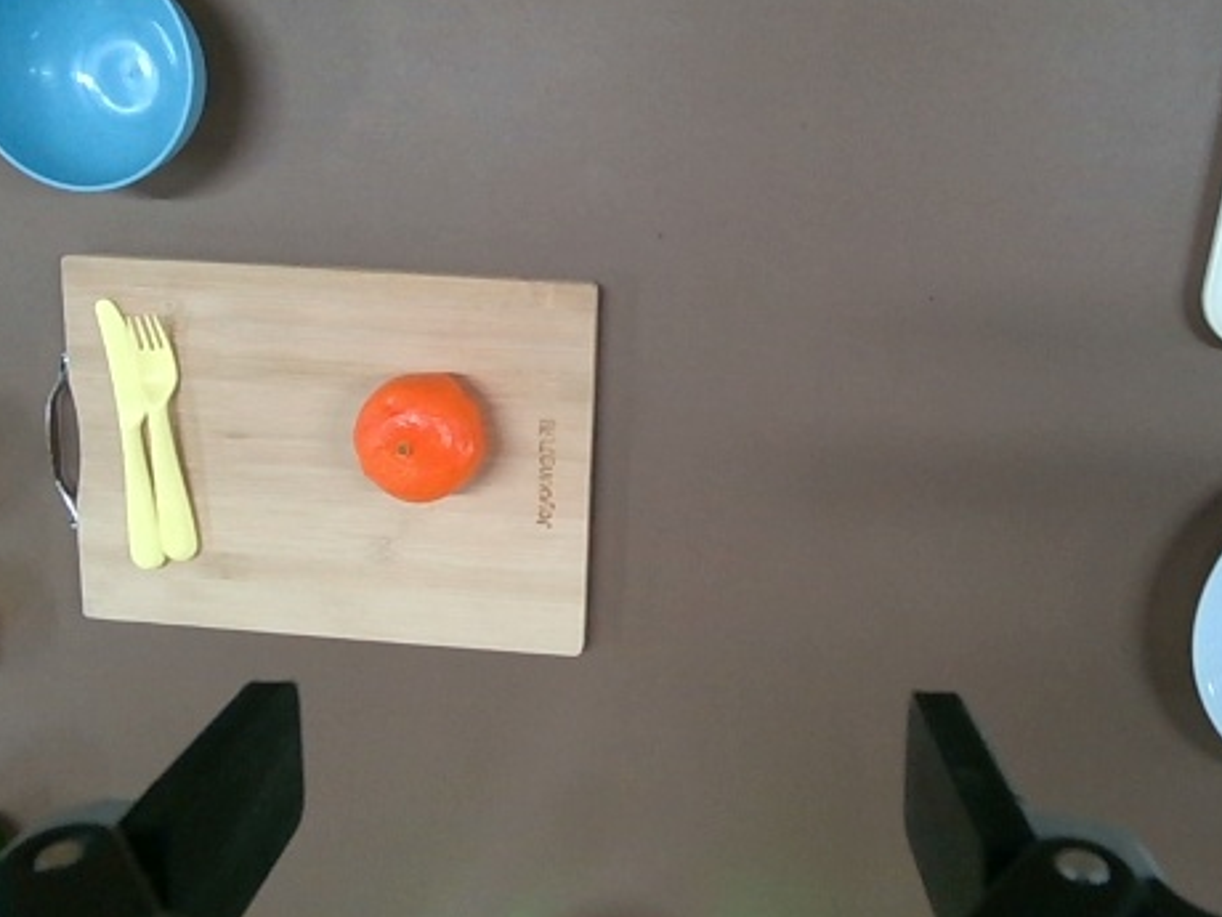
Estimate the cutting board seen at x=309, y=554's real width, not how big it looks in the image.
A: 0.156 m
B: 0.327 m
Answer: B
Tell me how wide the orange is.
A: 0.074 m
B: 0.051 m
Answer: A
